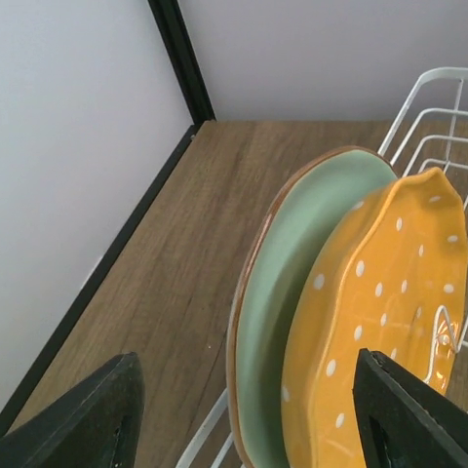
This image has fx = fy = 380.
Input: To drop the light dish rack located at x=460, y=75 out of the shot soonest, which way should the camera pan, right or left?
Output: left
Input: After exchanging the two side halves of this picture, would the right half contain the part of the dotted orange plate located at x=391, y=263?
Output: no
